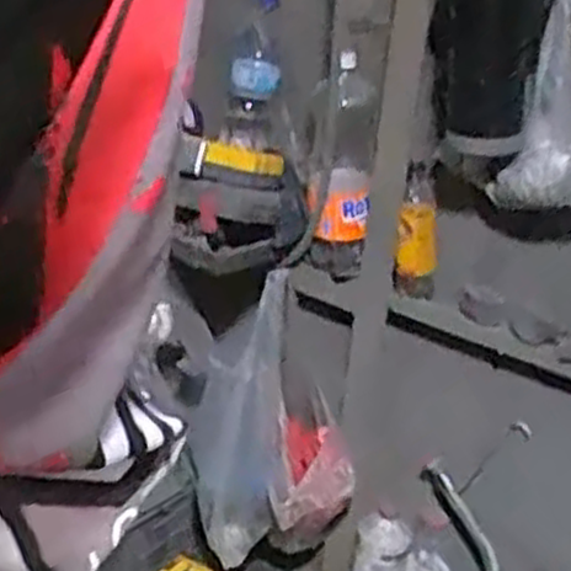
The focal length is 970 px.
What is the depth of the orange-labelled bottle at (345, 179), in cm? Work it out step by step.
Endpoints: (358, 53), (326, 273)
True span ≈ 30.6 cm
Apparent span = sqrt((358 - 326)^2 + (273 - 53)^2) = 222 px
Depth = focal length * true span / apparent span = 970 * 30.6 / 222 = 133.7 cm
